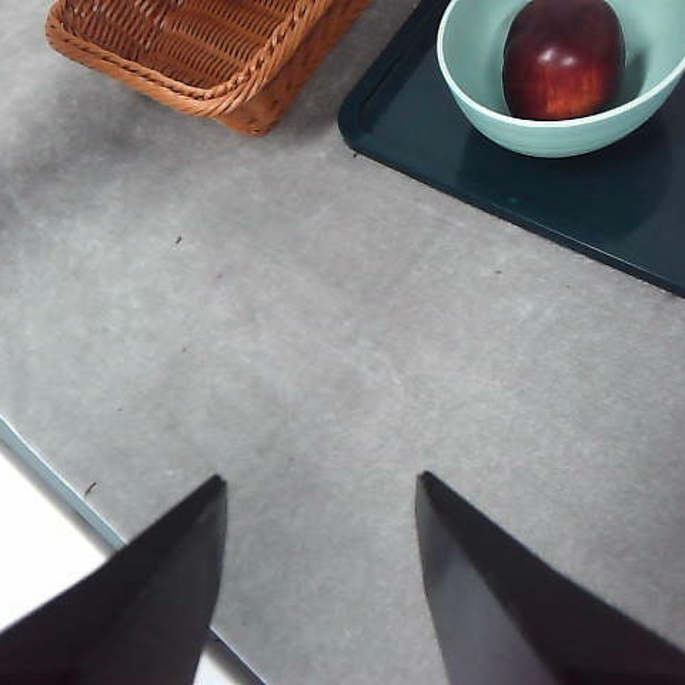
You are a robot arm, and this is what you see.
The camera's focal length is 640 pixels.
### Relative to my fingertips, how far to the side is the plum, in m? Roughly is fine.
0.11 to the right

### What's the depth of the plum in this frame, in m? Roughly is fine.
0.30

